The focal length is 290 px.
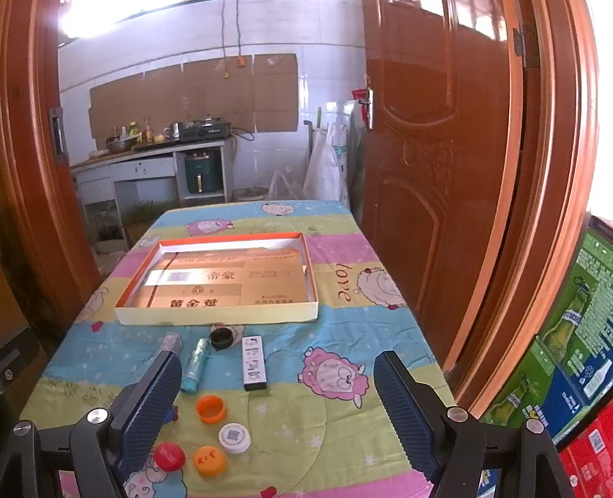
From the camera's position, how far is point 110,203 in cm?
182.8

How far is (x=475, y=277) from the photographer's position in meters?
0.600

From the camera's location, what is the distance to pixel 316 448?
229 millimetres

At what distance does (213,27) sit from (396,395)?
2569mm

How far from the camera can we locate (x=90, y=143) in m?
1.974

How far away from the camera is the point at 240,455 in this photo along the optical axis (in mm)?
218

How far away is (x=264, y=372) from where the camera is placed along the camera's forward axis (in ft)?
0.994

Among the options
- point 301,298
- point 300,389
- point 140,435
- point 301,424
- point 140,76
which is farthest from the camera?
point 140,76

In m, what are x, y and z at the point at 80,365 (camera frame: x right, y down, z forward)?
(-0.303, 0.151, 0.284)

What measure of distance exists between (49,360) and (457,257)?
0.872 metres

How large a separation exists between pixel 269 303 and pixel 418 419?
371 millimetres

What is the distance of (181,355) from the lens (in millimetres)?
328

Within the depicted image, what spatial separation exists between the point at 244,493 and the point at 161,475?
0.081 m

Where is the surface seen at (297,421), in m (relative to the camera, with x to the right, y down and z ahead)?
(-0.006, 0.171, 0.257)

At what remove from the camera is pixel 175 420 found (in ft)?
0.803

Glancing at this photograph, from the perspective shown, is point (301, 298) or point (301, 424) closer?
point (301, 424)

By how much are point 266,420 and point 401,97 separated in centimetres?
97.0

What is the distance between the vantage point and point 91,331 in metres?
0.345

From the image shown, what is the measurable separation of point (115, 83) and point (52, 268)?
7.790 feet

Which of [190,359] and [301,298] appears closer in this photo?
[190,359]

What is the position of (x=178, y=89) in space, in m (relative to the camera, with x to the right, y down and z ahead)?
(-0.976, -1.301, 1.935)

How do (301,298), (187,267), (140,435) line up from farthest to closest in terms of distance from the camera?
1. (187,267)
2. (301,298)
3. (140,435)
